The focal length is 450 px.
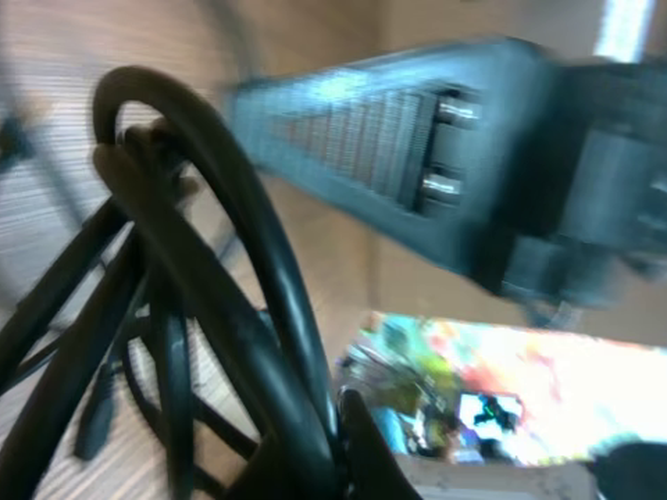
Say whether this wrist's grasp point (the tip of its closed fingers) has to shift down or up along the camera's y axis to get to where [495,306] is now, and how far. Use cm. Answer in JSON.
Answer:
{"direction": "down", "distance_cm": 8.3}

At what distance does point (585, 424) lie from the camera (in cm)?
250.5

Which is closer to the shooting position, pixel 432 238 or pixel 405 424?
pixel 432 238

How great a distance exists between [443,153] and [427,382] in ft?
9.097

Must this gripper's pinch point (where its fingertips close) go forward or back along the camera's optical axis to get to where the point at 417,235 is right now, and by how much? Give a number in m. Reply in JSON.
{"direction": "forward", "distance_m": 0.028}

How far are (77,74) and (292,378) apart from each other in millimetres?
255

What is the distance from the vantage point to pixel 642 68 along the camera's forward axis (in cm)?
10.6

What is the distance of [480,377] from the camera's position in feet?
8.726

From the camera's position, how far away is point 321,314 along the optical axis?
2.261 feet

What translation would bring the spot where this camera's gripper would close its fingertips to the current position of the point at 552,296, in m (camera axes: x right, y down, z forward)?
(0.061, -0.022, 0.025)

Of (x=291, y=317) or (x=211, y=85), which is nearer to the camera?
(x=291, y=317)

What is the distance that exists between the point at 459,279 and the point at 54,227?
2.680 feet

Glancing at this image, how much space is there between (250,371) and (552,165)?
95 millimetres

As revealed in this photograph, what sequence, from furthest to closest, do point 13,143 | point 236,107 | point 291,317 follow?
point 13,143 > point 236,107 > point 291,317

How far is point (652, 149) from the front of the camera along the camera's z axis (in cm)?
11.2

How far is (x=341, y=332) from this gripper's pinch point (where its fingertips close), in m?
0.711

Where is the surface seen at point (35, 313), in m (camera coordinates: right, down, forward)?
(-0.062, 0.013, 0.092)

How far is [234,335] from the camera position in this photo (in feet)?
0.228

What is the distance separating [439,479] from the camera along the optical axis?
42.7 centimetres

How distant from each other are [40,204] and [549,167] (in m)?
0.244

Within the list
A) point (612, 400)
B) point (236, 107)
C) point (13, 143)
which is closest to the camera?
point (236, 107)

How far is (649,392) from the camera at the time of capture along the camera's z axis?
2357mm

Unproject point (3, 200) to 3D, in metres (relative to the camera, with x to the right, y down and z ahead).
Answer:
(-0.163, -0.024, 0.218)

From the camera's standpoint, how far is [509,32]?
781mm

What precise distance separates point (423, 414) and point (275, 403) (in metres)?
2.784

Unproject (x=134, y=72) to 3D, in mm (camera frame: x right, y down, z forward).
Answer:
(-39, -35, 88)

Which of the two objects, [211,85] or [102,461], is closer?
[102,461]
